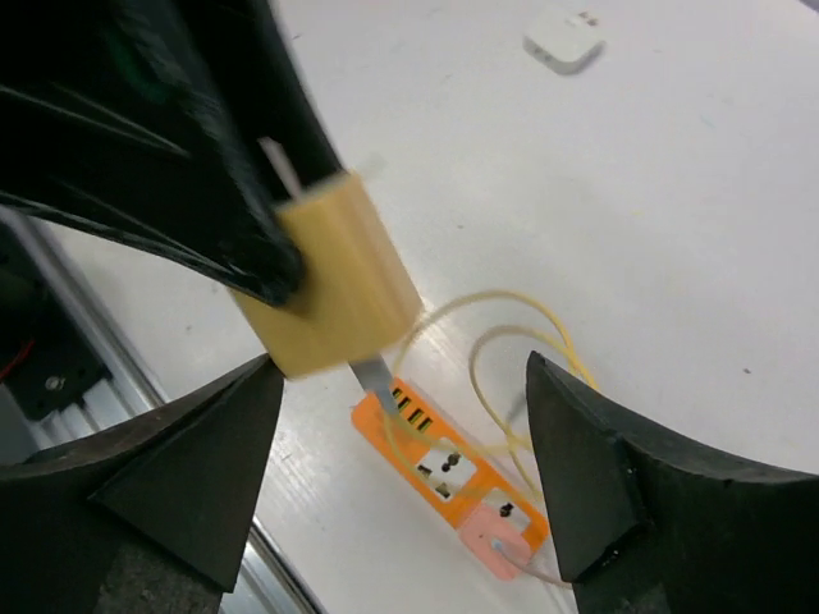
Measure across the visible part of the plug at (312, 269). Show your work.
Actual span ≈ 4.5 cm
Opposite edges: (281, 207), (358, 361)
Apparent span = √((358 − 281)² + (361 − 207)²) = 172 px
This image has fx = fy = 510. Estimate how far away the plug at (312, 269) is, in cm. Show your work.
Depth = focal length × actual span / apparent span = 510 × 4.5 / 172 = 13.3 cm
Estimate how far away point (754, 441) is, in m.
0.38
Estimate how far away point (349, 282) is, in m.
0.12
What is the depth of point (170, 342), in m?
0.43
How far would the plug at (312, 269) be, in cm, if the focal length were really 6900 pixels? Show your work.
Depth = focal length × actual span / apparent span = 6900 × 4.5 / 172 = 180.5 cm
